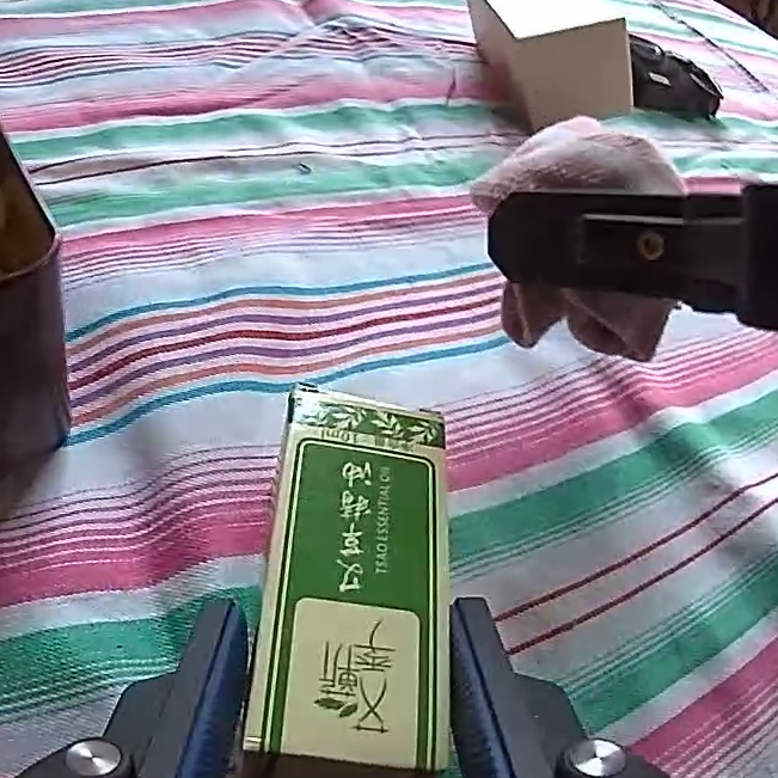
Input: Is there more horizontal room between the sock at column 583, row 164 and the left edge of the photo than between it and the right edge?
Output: yes
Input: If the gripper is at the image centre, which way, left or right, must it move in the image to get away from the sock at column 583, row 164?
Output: left
